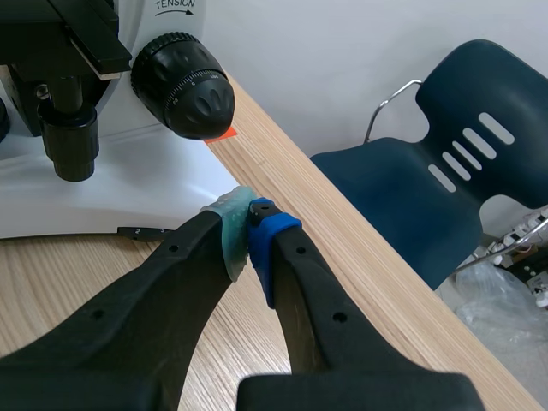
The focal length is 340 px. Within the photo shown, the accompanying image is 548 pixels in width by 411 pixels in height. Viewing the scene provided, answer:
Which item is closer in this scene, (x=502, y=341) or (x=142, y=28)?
(x=142, y=28)

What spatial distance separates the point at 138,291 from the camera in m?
0.070

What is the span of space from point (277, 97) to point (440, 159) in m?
0.562

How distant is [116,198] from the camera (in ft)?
0.779

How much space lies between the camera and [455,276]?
4.450ft

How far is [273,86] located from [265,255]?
106.5 centimetres

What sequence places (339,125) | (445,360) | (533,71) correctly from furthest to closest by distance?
(339,125) → (533,71) → (445,360)

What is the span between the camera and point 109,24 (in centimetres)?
14.9

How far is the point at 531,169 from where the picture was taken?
0.818m

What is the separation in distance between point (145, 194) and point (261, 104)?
0.959m

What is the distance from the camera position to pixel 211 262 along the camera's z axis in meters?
0.103

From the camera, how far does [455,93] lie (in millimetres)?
894

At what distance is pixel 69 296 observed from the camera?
23.5 centimetres

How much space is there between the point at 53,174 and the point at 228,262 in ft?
0.556

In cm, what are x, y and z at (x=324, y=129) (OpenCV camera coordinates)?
(16.5, -26.9, 121.9)

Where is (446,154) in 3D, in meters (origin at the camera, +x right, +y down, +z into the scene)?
(0.515, -0.151, 1.026)

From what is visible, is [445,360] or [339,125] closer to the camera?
[445,360]
